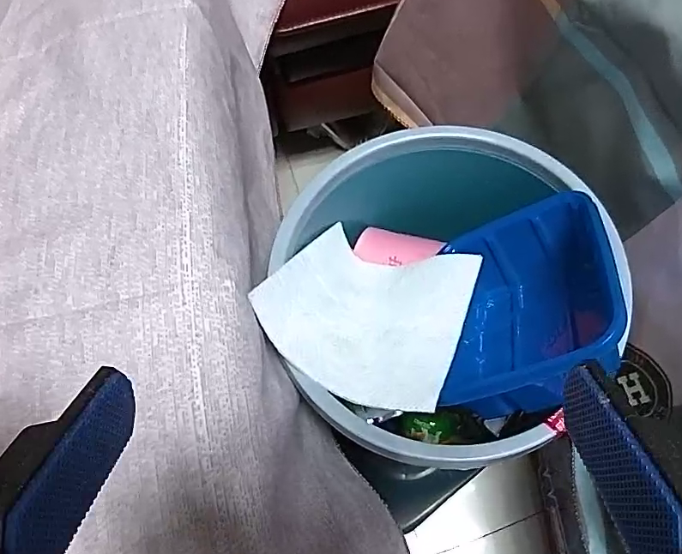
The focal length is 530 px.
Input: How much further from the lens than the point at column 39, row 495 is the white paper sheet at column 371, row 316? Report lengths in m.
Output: around 0.279 meters
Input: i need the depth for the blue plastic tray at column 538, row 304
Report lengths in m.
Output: around 0.348 meters
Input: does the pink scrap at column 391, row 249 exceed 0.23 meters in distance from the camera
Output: yes
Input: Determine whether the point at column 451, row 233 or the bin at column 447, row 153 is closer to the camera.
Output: the bin at column 447, row 153
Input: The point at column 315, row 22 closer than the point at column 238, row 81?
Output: no
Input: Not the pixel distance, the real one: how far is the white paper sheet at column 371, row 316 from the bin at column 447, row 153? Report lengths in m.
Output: around 0.132 meters
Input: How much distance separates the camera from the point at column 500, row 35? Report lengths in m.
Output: around 0.381 meters
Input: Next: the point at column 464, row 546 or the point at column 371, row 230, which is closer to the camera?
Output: the point at column 371, row 230
